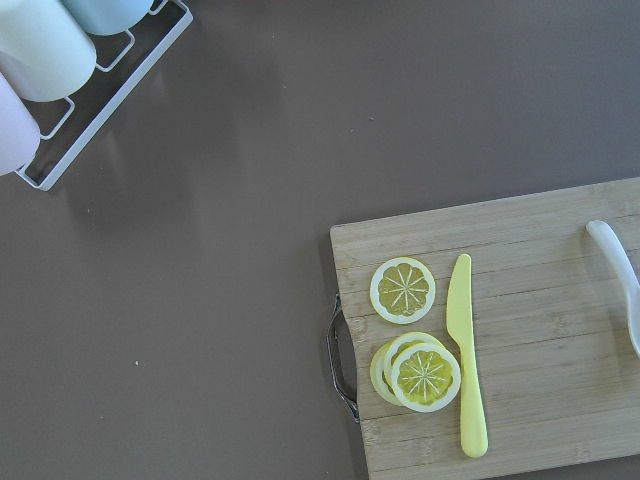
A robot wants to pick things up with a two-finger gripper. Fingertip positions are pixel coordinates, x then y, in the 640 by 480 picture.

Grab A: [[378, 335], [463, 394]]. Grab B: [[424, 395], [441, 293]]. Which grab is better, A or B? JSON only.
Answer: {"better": "A", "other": "finger_hits_object"}

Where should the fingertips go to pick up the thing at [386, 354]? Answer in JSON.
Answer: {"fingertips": [[396, 326], [437, 416]]}

